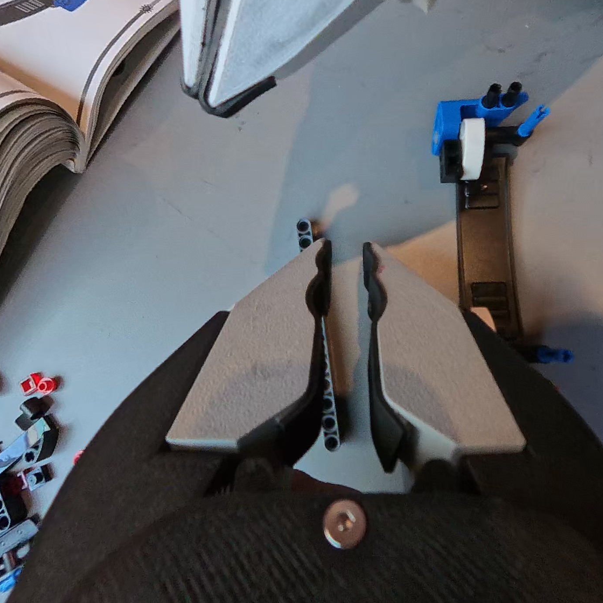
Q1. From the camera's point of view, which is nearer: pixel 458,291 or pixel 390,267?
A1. pixel 390,267

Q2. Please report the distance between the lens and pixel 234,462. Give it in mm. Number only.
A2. 67

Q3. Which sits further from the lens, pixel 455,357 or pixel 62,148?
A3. pixel 62,148

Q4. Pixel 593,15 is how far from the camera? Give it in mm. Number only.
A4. 146

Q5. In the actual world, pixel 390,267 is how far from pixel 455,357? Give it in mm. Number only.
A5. 40

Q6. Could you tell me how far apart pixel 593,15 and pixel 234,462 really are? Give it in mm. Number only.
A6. 244

